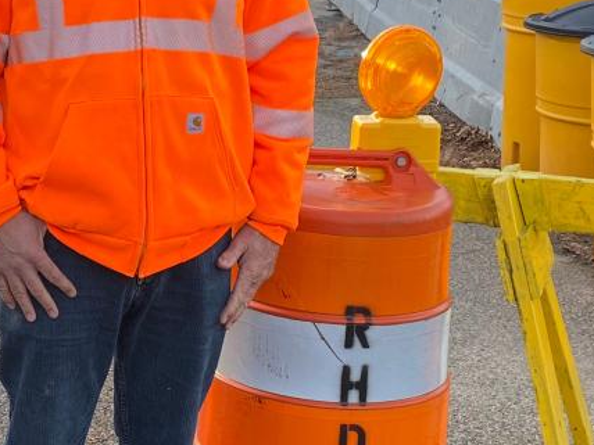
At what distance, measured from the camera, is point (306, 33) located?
2.98 m

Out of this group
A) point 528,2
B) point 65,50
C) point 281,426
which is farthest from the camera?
point 528,2

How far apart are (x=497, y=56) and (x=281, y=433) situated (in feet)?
22.2

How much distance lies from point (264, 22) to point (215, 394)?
969 mm

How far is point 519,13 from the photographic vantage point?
322 inches

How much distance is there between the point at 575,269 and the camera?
6782mm

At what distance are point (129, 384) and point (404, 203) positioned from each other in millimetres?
791

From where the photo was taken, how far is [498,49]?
9534 mm

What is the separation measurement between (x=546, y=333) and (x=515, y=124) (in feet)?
13.2

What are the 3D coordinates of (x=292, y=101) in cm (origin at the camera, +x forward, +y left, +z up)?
(296, 1, 28)

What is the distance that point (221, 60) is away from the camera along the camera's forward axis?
2792 millimetres

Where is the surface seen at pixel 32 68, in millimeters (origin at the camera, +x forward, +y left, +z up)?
(2665, 556, 323)

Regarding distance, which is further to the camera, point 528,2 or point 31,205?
point 528,2

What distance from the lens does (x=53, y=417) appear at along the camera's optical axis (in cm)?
280

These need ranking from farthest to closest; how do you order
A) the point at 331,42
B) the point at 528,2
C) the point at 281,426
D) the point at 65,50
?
1. the point at 331,42
2. the point at 528,2
3. the point at 281,426
4. the point at 65,50

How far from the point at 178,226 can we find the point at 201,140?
0.63 feet

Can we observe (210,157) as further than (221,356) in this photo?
No

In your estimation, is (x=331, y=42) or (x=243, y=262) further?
(x=331, y=42)

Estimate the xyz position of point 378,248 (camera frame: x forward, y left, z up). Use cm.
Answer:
(310, -19, -6)

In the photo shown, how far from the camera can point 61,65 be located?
2.65 meters

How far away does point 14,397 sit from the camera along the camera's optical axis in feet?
9.28

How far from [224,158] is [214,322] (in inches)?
15.5

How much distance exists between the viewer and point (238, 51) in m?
2.83
